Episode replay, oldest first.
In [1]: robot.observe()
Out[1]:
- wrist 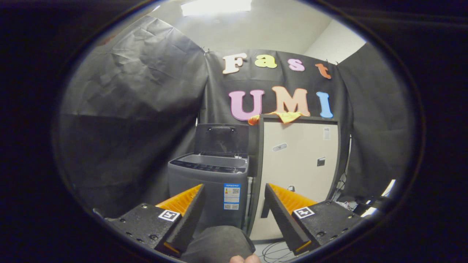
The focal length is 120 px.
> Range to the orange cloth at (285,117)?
I'd say 16.2 inches.
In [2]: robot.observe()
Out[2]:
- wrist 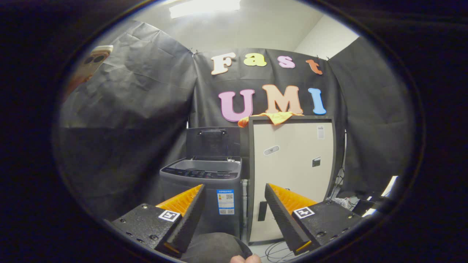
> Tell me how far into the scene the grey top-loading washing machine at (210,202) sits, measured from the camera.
Approximately 15.0 inches.
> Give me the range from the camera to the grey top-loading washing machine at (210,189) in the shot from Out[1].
15.8 inches or so.
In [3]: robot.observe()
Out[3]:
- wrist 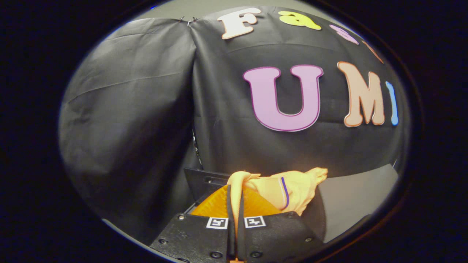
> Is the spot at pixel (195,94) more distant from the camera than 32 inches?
no
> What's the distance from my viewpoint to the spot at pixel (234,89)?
18.2 inches, roughly.
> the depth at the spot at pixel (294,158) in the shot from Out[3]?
Looks like 17.7 inches.
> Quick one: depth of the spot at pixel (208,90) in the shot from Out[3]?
Looks like 18.3 inches.
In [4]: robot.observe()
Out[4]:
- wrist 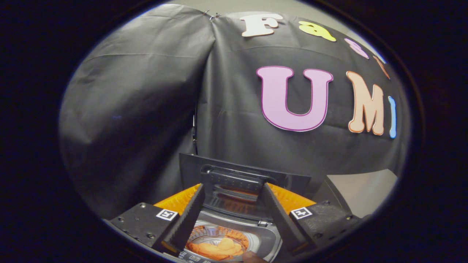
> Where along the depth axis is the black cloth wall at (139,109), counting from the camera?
9.2 inches from the camera.
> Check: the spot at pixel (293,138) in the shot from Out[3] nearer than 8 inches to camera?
no
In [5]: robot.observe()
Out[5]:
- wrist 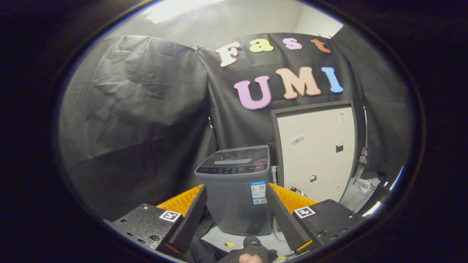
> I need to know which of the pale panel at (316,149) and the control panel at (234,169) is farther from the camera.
I'd go with the control panel.
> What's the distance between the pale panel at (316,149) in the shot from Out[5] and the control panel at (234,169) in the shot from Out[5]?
~13.9 inches
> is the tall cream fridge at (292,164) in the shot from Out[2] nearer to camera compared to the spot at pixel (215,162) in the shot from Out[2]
yes
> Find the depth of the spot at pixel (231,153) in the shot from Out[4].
Somewhere near 20.0 inches.
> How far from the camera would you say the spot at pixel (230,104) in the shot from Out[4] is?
The camera is 18.8 inches from the spot at pixel (230,104) in the shot from Out[4].
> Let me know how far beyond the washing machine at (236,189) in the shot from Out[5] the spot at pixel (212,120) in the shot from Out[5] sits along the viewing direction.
Just about 19.9 inches.
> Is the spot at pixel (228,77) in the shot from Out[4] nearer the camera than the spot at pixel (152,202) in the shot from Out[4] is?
no
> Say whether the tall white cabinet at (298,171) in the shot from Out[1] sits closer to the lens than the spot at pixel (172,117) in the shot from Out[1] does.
yes
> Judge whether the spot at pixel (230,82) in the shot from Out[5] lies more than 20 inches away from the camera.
yes
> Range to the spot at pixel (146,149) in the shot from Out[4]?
Maybe 11.2 inches.
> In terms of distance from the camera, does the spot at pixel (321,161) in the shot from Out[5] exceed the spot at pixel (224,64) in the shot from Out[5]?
no
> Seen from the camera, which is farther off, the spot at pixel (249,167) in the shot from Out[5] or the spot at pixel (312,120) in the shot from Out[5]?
My answer is the spot at pixel (249,167) in the shot from Out[5].
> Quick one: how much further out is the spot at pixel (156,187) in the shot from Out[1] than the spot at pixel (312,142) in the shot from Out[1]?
4.0 inches behind.
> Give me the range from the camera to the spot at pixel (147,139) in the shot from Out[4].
11.1 inches, roughly.
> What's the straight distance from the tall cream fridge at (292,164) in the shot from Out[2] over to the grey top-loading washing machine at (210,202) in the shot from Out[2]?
Just about 13.8 inches.
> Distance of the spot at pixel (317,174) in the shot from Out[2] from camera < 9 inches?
no
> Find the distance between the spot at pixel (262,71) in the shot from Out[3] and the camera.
Close to 15.2 inches.
